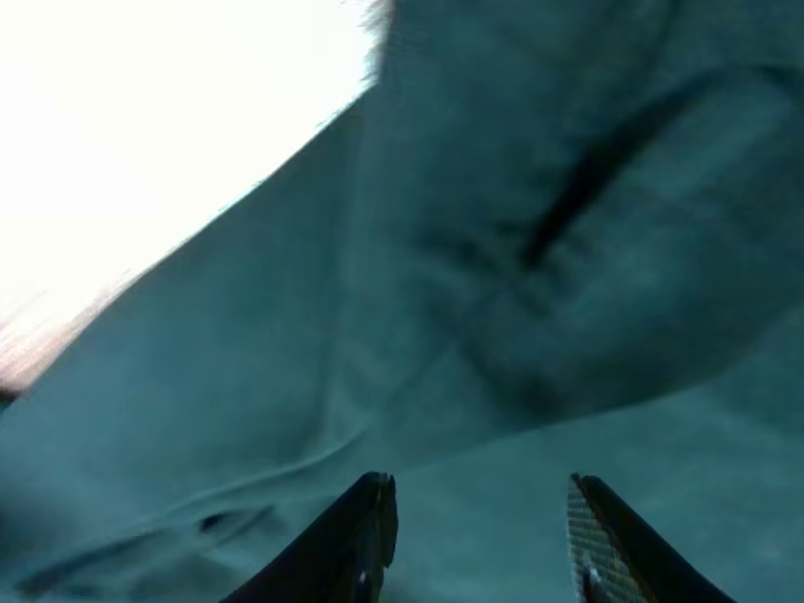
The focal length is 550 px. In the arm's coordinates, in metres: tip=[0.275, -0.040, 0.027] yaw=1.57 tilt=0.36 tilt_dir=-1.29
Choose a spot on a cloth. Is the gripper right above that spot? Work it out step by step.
Cloth: at (625, 260)
Spot straight below the gripper: (540, 365)
Offset right in the picture: about 0.016 m
Offset up in the picture: about 0.030 m
Picture right, in the arm's axes = (cos(yaw), sin(yaw)) = (cos(1.57), sin(1.57)) = (0.001, 1.000)
Picture up, in the arm's axes = (-sin(yaw), cos(yaw)) = (-1.000, 0.001)
Move = offset right * picture right + offset up * picture up = 0.016 * (0.001, 1.000) + 0.030 * (-1.000, 0.001) = (-0.030, 0.016) m
Goal = tip + move = (0.275, -0.040) + (-0.030, 0.016) = (0.245, -0.024) m
Distance to move = sqrt((-0.030)^2 + 0.016^2) = 0.034 m
Lined up (within 0.02 m)? 0.034 >= 0.02, so no
